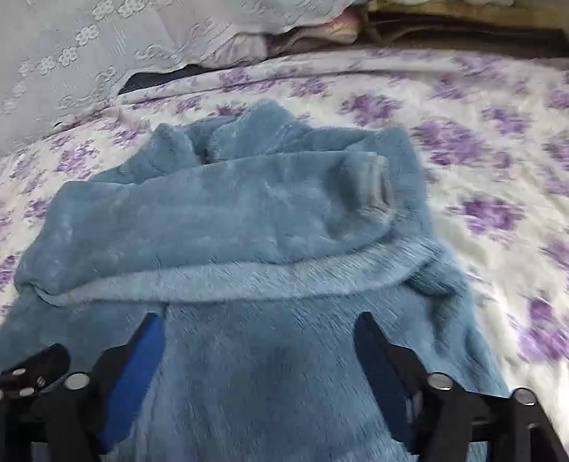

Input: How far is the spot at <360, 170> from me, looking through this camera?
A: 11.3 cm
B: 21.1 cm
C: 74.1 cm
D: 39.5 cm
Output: B: 21.1 cm
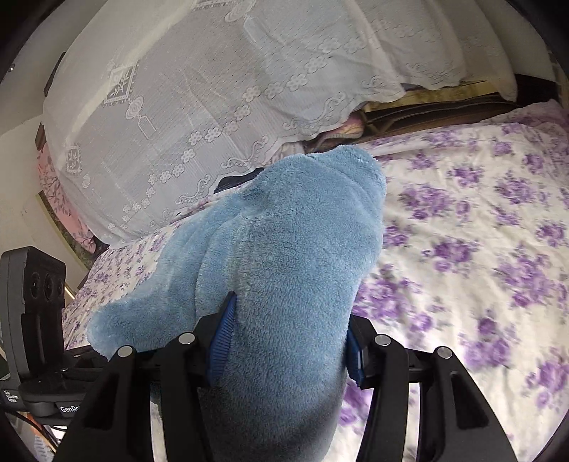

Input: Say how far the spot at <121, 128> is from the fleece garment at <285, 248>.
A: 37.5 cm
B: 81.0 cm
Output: B: 81.0 cm
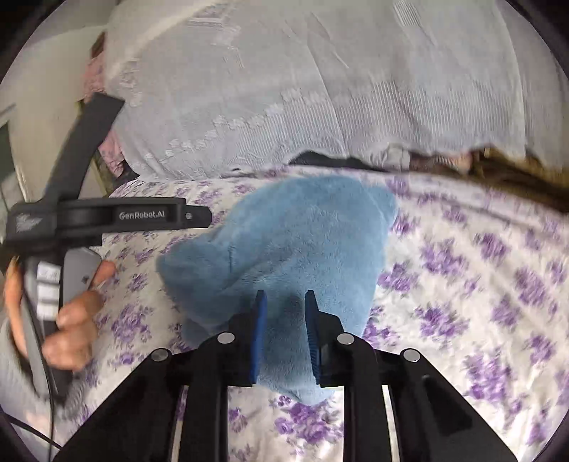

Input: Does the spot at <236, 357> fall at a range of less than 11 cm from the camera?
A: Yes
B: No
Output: A: Yes
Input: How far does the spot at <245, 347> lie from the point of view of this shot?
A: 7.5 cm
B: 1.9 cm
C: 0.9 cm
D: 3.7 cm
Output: A: 7.5 cm
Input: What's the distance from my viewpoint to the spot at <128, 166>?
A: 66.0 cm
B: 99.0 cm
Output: B: 99.0 cm
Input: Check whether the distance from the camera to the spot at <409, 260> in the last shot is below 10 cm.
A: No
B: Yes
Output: A: No
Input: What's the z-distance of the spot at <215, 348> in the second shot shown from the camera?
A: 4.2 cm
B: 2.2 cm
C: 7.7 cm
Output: C: 7.7 cm
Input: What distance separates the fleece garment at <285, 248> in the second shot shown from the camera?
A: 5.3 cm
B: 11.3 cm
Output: B: 11.3 cm
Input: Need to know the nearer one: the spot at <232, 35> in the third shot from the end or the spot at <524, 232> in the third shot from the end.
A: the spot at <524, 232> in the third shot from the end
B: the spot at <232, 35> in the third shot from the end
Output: A: the spot at <524, 232> in the third shot from the end
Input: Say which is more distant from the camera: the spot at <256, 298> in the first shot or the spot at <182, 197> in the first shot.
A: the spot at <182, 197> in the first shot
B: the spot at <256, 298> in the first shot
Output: A: the spot at <182, 197> in the first shot
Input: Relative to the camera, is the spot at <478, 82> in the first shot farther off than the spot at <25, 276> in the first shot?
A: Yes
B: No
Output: A: Yes
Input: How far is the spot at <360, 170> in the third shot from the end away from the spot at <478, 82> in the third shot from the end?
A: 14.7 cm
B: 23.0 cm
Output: B: 23.0 cm
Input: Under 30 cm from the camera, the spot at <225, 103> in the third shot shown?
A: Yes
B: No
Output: B: No
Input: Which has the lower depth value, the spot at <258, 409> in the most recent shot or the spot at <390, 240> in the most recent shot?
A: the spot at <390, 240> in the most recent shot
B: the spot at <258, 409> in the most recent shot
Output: B: the spot at <258, 409> in the most recent shot
